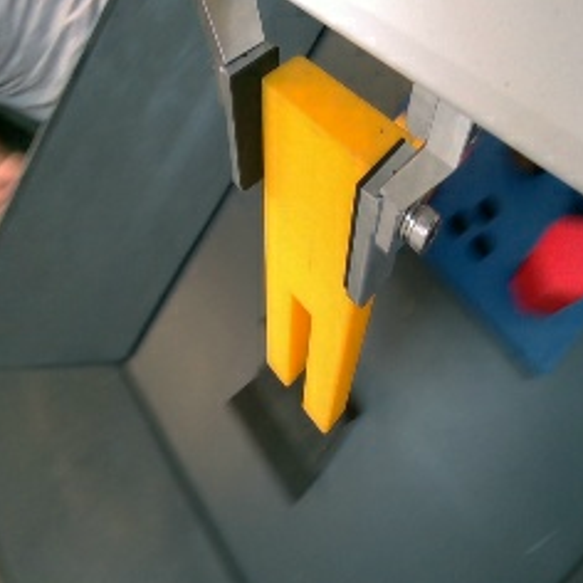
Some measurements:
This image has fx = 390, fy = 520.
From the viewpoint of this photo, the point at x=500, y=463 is 38.4 cm away.
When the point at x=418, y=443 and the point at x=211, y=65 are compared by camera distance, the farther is the point at x=211, y=65.
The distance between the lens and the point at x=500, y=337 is 37.4 cm.
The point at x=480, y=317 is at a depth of 40.1 cm.
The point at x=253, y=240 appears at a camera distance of 51.8 cm.
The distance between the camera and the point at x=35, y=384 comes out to 54.5 cm.
